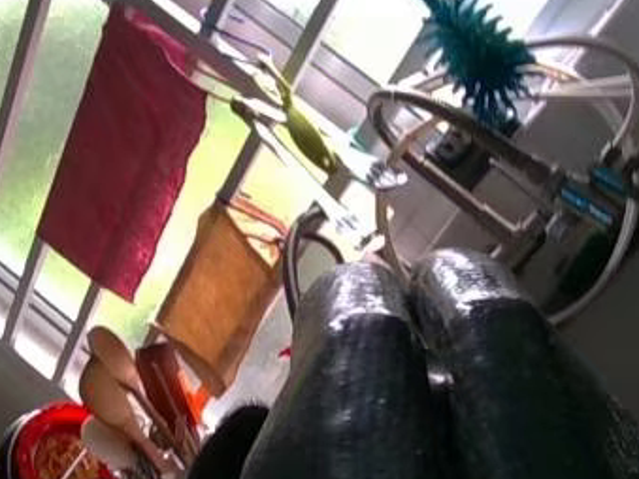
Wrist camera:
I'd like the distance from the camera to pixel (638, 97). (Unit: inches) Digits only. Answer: 18.5
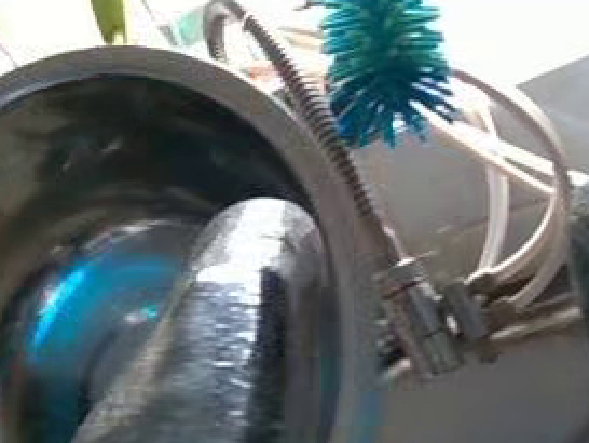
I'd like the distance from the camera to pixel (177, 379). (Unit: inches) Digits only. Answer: 2.5
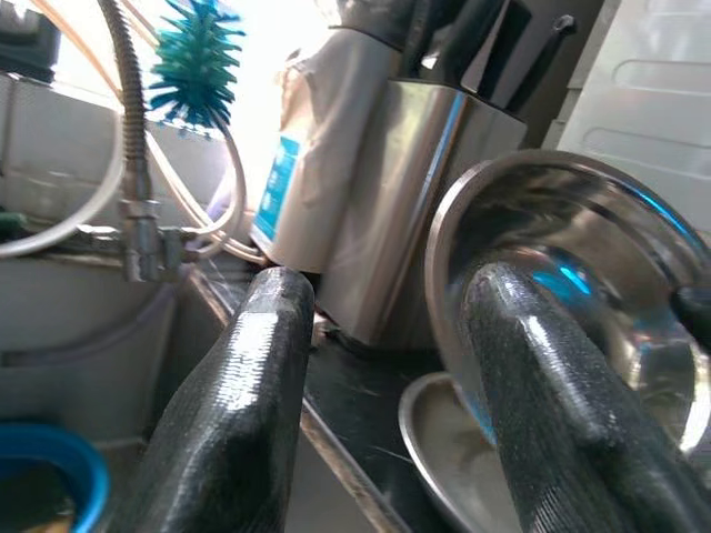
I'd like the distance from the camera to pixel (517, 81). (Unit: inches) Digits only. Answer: 15.1
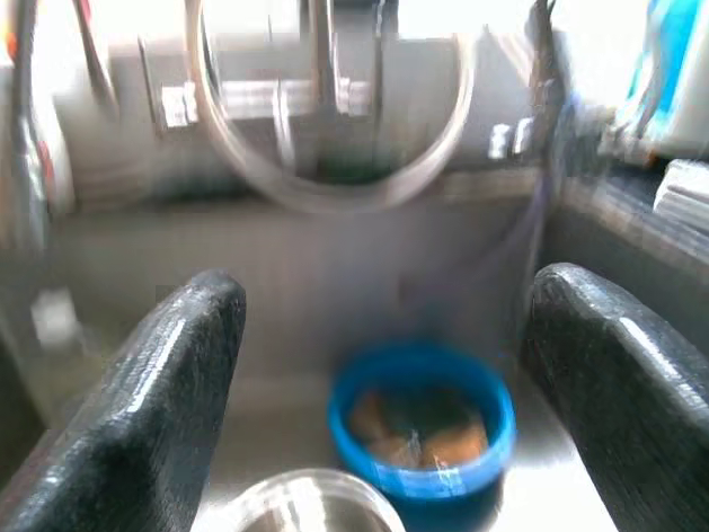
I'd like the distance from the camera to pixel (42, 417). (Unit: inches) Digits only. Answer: 16.8
